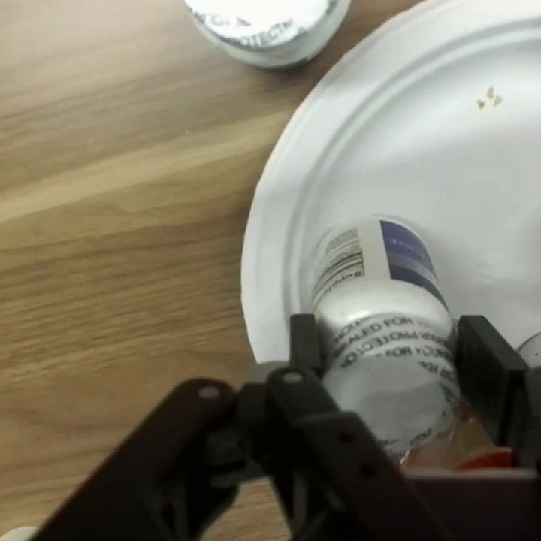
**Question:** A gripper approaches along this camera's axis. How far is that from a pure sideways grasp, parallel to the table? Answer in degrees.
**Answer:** 71

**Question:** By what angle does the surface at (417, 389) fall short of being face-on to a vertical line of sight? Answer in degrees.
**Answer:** 4

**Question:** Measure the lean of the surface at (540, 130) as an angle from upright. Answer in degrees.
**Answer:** 89

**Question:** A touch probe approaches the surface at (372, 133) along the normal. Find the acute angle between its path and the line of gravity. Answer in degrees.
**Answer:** 43

